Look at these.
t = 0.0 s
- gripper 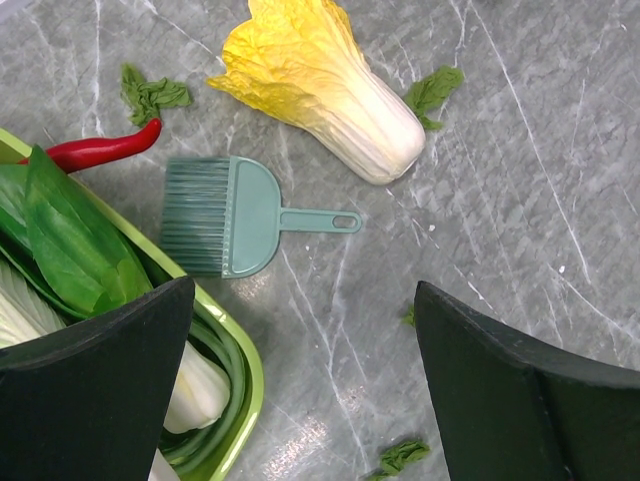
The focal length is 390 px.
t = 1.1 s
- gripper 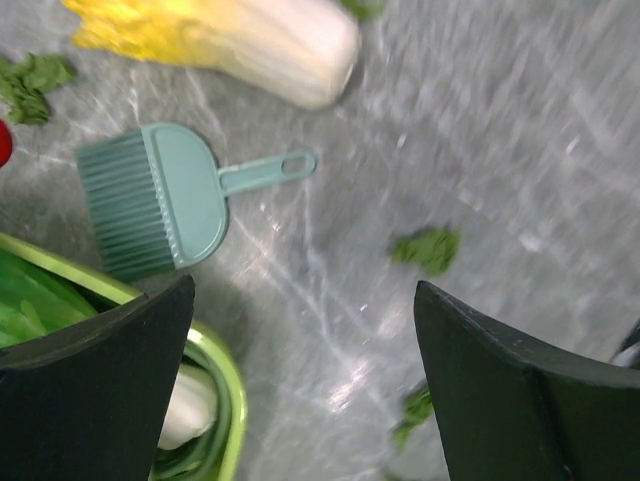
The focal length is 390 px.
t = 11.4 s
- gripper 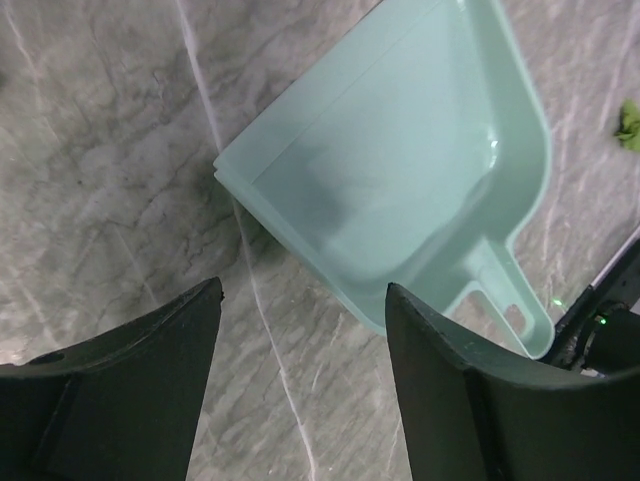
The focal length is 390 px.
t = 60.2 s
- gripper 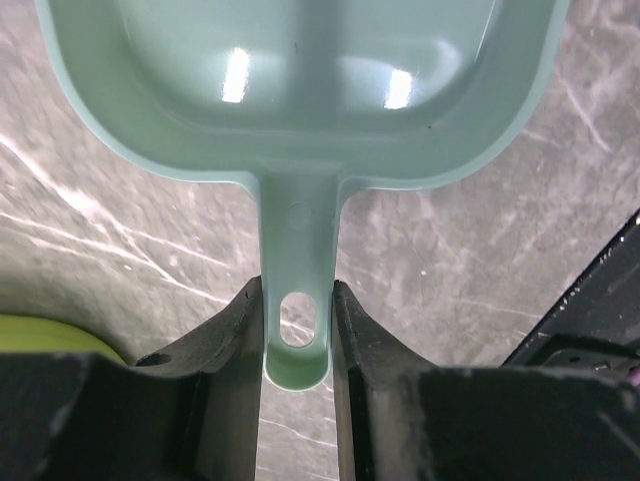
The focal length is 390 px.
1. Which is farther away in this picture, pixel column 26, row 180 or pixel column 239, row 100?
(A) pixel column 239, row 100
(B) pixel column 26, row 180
(B) pixel column 26, row 180
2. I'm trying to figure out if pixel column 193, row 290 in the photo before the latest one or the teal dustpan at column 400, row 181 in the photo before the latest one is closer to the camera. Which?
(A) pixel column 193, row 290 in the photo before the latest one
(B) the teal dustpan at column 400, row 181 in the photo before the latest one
(A) pixel column 193, row 290 in the photo before the latest one
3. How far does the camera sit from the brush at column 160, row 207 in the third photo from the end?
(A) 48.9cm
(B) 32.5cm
(B) 32.5cm
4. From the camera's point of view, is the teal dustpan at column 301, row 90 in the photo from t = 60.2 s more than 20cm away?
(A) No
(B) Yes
(A) No
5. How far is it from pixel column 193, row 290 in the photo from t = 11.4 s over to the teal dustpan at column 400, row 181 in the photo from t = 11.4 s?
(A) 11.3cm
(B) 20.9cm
(A) 11.3cm
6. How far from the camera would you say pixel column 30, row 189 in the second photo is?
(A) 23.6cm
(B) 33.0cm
(B) 33.0cm
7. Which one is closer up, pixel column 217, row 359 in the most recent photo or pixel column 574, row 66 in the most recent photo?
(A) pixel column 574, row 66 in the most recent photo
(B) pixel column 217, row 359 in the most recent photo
(B) pixel column 217, row 359 in the most recent photo
